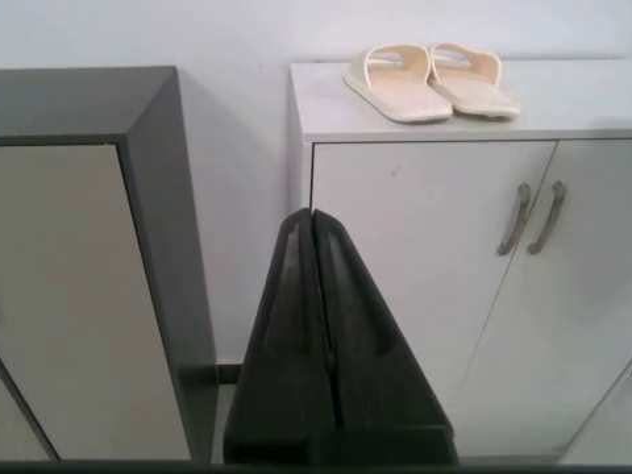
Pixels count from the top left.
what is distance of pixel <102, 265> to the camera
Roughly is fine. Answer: 54cm
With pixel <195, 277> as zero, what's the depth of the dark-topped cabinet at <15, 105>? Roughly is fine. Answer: -37cm
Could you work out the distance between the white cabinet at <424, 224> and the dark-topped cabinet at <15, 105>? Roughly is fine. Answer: 54cm
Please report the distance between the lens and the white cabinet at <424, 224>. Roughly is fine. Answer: 57cm
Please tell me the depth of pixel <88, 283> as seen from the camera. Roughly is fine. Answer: 56cm
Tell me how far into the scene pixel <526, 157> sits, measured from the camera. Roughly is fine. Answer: 53cm
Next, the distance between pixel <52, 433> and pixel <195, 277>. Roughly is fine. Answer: 41cm
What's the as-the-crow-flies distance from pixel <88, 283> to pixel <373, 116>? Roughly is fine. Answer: 43cm
